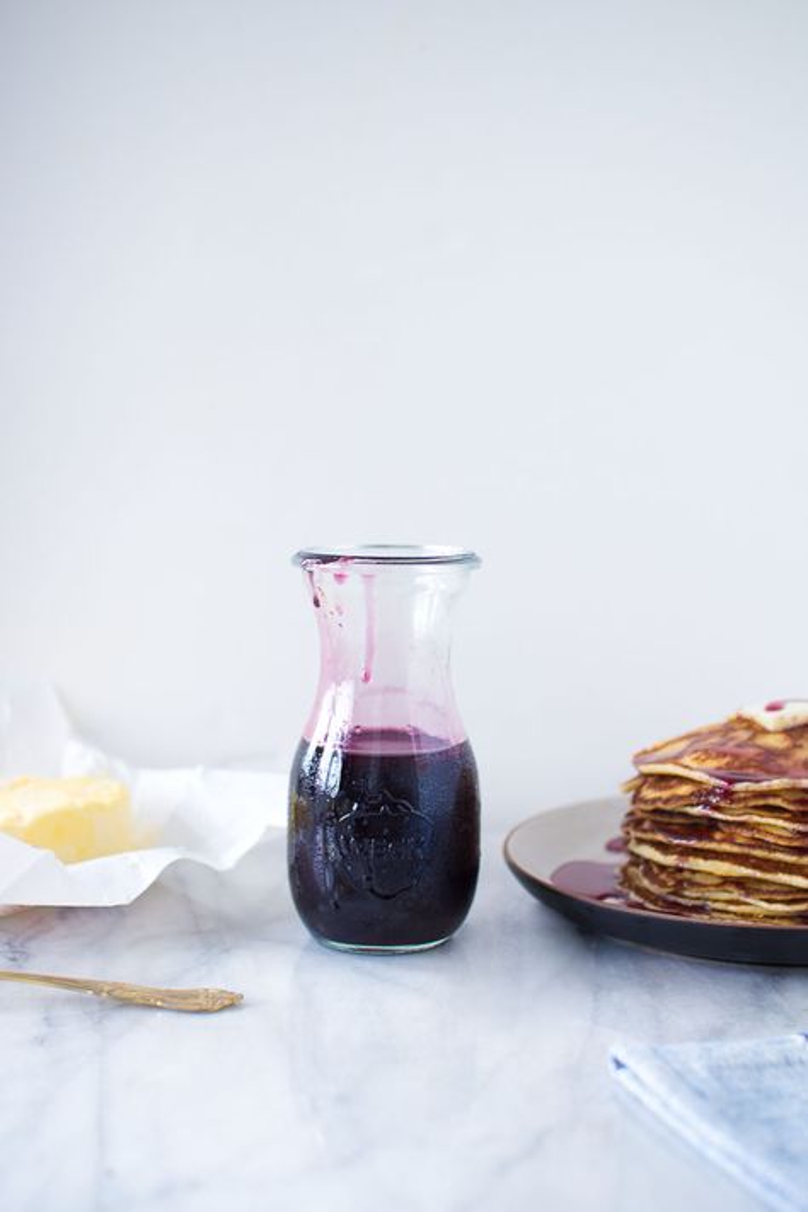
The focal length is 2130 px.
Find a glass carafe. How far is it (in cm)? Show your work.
Location: (384, 754)
Edges: (380, 948), (387, 546)
Size in the image = sqrt((387 - 380)^2 + (948 - 546)^2) = 402 px
Real size ≈ 14.0 cm
Depth = focal length * real size / size in the image = 2130 * 14.0 / 402 = 74.2 cm
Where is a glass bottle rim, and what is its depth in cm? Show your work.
Location: (387, 554)
Edges: (294, 554), (479, 558)
Size in the image = sqrt((479 - 294)^2 + (558 - 554)^2) = 185 px
Real size ≈ 6.5 cm
Depth = focal length * real size / size in the image = 2130 * 6.5 / 185 = 74.8 cm
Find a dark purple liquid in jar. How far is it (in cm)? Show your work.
Location: (384, 837)
Edges: (375, 946), (392, 730)
Size in the image = sqrt((392 - 375)^2 + (946 - 730)^2) = 217 px
Real size ≈ 7.5 cm
Depth = focal length * real size / size in the image = 2130 * 7.5 / 217 = 73.6 cm
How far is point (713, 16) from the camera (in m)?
0.890
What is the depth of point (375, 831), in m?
0.724
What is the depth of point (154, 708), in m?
0.943
